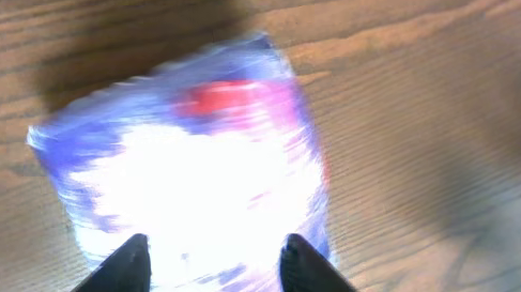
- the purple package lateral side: Left.
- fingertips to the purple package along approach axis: 6.0 centimeters.
